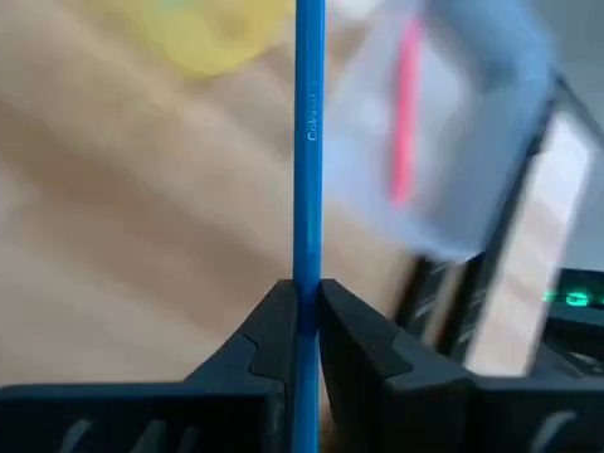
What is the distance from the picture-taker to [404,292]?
13.30 inches

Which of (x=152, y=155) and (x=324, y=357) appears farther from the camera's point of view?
(x=152, y=155)

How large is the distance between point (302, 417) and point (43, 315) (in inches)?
6.66

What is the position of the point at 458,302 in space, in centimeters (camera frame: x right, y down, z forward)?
(12.4, 6.1, 33.6)

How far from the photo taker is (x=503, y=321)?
39.4cm

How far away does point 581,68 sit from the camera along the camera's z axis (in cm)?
219.2

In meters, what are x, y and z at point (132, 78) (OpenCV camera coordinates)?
(-0.096, -0.084, 0.225)

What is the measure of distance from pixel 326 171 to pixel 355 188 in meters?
0.029

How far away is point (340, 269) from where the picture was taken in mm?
304

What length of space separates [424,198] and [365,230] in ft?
0.223

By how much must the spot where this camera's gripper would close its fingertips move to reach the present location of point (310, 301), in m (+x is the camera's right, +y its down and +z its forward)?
(0.000, -0.001, -0.008)

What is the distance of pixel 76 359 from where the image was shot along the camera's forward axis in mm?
209

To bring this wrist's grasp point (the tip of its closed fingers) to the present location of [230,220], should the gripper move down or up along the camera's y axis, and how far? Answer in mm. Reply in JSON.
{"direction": "up", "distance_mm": 23}

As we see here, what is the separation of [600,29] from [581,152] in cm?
242.1

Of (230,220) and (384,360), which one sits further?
(230,220)

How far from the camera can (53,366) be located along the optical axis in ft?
0.667

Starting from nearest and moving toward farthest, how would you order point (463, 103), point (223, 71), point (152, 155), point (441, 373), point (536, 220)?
point (441, 373) < point (152, 155) < point (223, 71) < point (463, 103) < point (536, 220)

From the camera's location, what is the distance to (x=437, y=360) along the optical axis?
66 mm

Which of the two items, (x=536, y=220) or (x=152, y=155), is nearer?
(x=152, y=155)

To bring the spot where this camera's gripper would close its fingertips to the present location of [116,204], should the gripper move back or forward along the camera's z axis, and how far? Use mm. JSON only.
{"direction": "forward", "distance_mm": 111}

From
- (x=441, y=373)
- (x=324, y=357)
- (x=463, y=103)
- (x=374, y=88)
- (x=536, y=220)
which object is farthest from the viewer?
(x=536, y=220)

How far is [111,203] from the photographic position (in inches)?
8.62

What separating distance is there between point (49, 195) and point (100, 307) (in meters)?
0.065

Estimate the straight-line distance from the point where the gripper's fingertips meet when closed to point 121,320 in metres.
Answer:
0.157

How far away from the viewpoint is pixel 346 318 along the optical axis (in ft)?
0.266

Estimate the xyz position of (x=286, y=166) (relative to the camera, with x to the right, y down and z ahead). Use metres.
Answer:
(-0.011, -0.041, 0.280)

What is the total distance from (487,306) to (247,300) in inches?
8.77
